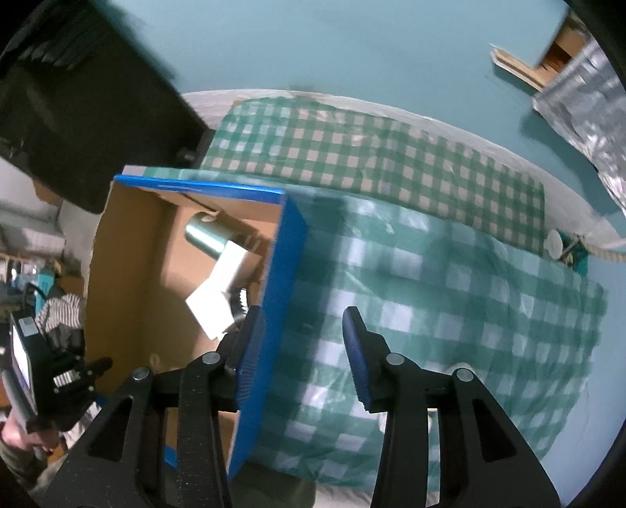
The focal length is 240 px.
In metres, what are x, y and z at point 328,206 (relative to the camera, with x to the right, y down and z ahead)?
(0.029, -0.054, 0.275)

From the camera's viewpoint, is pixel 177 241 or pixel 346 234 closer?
pixel 346 234

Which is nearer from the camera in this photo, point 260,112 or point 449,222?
point 449,222

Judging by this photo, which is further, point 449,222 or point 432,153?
point 432,153

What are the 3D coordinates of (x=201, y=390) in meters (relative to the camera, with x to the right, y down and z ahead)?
(-0.031, 0.043, 0.061)

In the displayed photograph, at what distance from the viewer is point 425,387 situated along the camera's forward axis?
65 millimetres

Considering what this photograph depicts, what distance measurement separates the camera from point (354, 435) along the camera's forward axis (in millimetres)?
231

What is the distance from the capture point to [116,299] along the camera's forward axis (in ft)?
0.81

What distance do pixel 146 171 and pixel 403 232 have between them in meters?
0.41

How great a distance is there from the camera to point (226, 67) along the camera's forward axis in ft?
1.83

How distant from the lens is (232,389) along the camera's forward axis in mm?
69

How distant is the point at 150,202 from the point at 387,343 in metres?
0.35

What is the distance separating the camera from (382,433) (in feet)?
0.74

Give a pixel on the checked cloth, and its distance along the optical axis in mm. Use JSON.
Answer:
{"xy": [450, 293], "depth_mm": 238}

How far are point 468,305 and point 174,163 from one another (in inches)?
42.05

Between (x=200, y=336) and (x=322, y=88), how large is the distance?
693 millimetres

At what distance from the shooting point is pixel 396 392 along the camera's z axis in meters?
0.06

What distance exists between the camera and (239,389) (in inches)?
2.80
